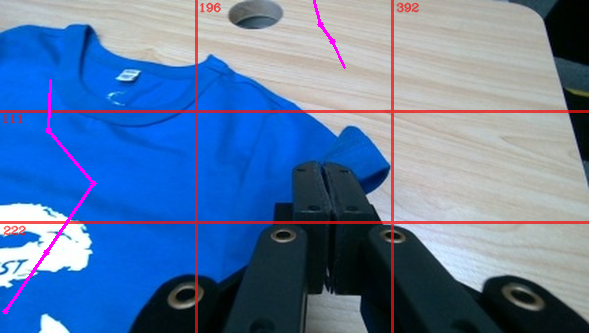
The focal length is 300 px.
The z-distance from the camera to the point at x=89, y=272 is six inches.
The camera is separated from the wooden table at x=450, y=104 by eight inches.
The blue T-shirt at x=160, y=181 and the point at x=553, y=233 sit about nine inches from each other.
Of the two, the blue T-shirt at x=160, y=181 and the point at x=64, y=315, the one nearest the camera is the point at x=64, y=315.
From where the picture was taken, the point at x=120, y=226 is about six inches away.
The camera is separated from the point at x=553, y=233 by six inches.
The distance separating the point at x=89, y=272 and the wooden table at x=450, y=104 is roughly nine inches.
